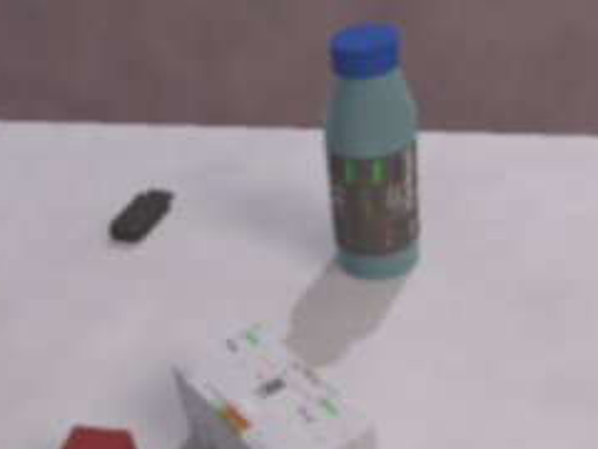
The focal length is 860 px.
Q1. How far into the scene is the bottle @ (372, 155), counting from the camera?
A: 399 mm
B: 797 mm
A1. A: 399 mm

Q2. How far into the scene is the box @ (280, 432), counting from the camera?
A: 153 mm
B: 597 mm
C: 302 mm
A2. C: 302 mm

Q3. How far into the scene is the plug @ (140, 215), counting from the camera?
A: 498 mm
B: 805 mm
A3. A: 498 mm

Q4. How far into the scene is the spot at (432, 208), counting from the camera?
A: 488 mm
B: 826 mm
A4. A: 488 mm

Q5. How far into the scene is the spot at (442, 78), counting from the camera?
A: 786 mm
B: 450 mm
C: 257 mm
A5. A: 786 mm

